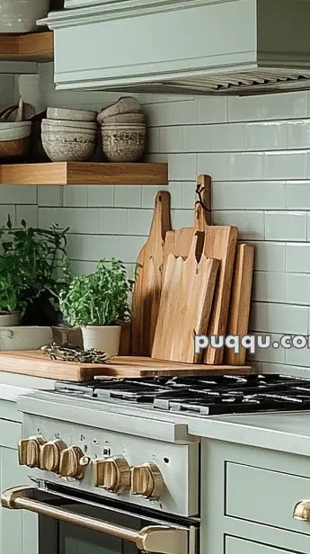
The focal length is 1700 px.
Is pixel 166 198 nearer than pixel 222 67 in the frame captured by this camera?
No

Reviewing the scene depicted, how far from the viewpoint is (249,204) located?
4.75 metres

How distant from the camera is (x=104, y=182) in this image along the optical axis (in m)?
5.08

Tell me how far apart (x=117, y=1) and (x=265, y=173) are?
63cm

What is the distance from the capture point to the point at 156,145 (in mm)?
5201

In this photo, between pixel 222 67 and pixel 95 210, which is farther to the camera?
pixel 95 210

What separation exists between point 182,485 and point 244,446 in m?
0.22

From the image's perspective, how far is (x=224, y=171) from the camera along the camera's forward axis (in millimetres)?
4864

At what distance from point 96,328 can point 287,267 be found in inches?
25.8

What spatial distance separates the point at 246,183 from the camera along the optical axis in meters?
4.76

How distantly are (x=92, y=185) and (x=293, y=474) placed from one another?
211cm

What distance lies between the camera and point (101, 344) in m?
4.95

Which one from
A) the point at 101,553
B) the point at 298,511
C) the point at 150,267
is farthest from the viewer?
the point at 150,267

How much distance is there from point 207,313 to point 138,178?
556mm

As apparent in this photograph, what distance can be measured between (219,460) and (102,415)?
43 cm

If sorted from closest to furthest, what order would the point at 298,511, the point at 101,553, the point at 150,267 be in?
1. the point at 298,511
2. the point at 101,553
3. the point at 150,267

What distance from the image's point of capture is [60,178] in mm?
5134

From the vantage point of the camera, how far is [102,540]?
4.12 metres

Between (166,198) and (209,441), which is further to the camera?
(166,198)

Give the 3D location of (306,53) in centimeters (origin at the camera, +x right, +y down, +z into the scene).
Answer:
(35, -51, 394)

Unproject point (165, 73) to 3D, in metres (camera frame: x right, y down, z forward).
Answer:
(0.03, -0.51, 4.26)

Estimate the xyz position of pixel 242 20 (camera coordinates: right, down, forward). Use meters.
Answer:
(0.20, -0.59, 3.95)

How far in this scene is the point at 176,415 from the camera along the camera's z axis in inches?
153
